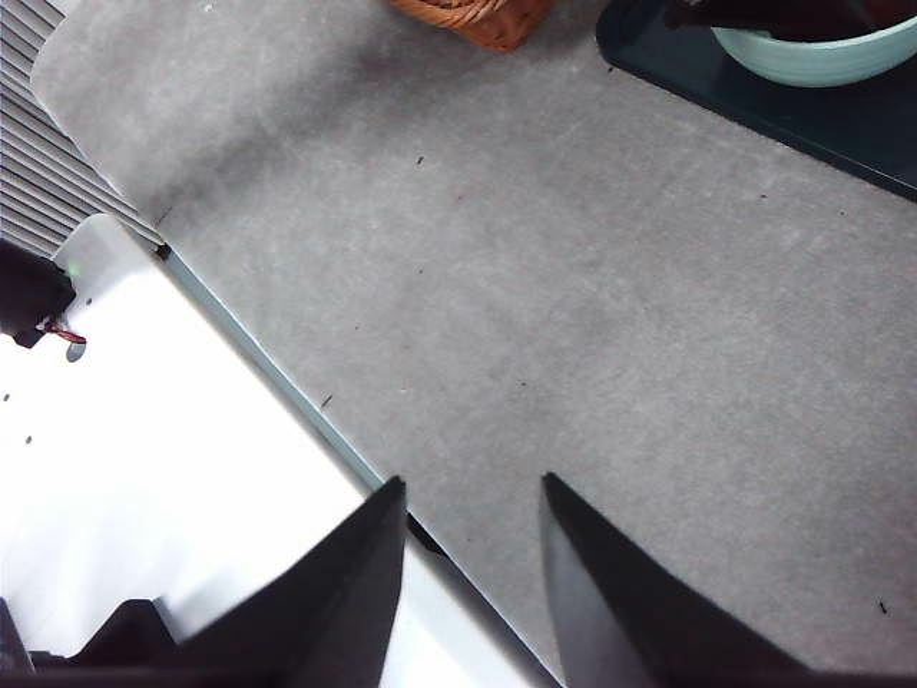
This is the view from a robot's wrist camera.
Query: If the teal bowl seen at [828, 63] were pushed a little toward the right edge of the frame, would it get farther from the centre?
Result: yes
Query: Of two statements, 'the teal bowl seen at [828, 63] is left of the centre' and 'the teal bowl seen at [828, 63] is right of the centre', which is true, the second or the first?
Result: the second
